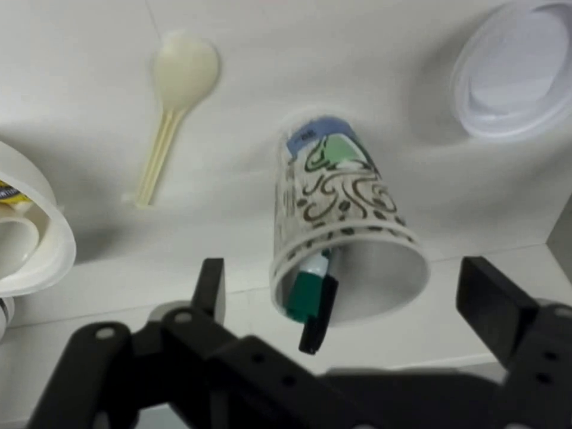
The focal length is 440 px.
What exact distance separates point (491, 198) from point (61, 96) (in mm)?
346

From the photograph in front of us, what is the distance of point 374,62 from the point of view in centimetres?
27.4

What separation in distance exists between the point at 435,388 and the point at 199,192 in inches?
11.01

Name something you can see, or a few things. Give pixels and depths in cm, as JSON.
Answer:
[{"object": "pale spoon", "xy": [176, 90], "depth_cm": 27.2}, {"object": "green marker", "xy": [305, 294], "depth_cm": 24.8}, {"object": "black pen", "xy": [318, 322], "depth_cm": 25.5}]

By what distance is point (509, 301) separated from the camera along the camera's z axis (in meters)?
0.131

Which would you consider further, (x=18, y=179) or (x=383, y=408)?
(x=18, y=179)

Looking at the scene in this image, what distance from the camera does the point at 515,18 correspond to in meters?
0.254

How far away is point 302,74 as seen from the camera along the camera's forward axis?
27.4cm

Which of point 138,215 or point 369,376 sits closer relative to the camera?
point 369,376

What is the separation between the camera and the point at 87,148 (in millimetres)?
300

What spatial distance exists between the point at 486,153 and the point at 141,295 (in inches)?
14.07

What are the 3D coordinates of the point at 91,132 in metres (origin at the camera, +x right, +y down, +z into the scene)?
(-0.132, -0.056, 0.290)

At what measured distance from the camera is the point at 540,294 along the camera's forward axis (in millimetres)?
435

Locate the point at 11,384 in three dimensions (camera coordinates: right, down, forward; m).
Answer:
(-0.296, 0.184, 0.455)

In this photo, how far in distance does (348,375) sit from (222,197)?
0.885ft

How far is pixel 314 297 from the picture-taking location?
0.816 ft

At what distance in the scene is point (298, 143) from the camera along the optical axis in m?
0.293

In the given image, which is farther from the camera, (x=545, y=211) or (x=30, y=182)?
(x=545, y=211)
